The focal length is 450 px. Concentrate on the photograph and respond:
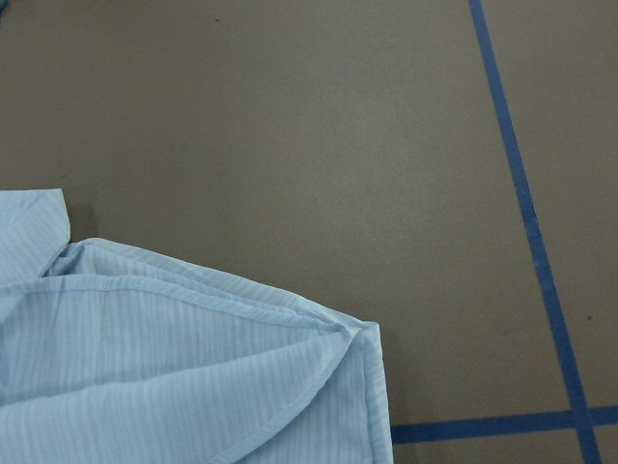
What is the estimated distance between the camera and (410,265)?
294 mm

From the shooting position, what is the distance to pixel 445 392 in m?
0.266

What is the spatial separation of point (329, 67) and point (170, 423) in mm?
275

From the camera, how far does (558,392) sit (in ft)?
0.870

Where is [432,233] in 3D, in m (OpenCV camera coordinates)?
(0.082, 0.002, 0.301)

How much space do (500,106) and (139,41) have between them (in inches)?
11.38

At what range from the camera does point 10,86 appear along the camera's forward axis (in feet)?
1.137

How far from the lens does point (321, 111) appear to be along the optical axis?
1.104 feet

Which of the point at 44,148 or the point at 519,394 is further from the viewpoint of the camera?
the point at 44,148

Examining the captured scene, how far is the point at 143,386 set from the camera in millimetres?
266

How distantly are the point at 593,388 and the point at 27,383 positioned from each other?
13.38 inches

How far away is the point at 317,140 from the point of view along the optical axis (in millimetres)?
327

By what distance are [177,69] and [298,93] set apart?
0.099 m

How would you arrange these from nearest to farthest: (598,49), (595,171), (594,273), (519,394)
(519,394) → (594,273) → (595,171) → (598,49)

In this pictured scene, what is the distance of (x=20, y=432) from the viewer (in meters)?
0.258

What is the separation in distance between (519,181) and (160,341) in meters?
0.264

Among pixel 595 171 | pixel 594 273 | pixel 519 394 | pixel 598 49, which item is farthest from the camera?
pixel 598 49

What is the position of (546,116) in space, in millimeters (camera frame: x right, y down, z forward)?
(176, -85, 333)

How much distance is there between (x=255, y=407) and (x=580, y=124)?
0.996ft

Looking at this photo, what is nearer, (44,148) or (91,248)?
(91,248)

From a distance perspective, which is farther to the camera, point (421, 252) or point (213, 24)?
point (213, 24)

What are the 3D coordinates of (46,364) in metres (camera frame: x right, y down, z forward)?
(-0.161, 0.082, 0.272)

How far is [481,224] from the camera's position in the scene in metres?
0.303
